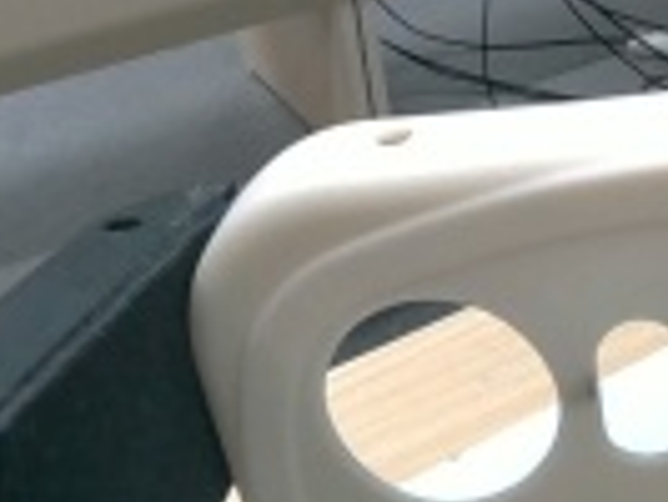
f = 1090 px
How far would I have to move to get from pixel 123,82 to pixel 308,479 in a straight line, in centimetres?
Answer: 231.7 cm.
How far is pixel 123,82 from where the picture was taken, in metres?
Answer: 2.344 m.
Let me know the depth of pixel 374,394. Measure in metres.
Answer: 0.492 m.
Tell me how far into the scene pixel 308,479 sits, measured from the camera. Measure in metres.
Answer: 0.091 m.
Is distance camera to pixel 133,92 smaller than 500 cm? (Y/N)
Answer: Y.
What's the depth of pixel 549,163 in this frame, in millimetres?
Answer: 75 mm.
